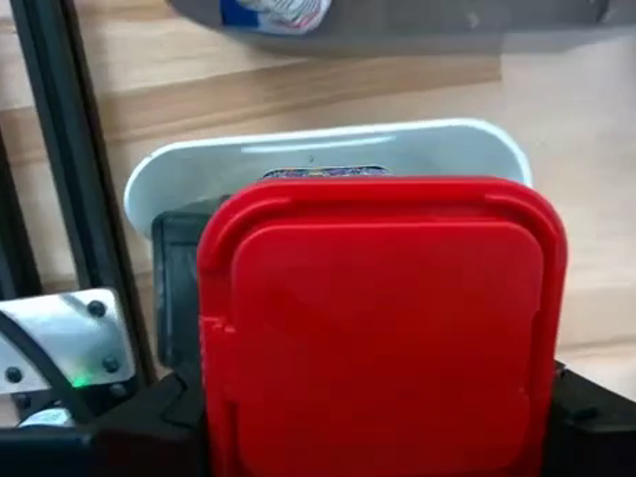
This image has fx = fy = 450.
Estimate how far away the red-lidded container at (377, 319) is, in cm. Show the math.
Real size ~ 4.8 cm
Edge pixels: (201, 337), (556, 337)
Size in pixels = 556 - 201 = 355 px
Depth = focal length * real size / size in pixels = 450 * 4.8 / 355 = 6.1 cm
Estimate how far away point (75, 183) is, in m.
0.220
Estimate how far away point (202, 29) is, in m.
0.219
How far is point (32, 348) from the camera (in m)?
0.225
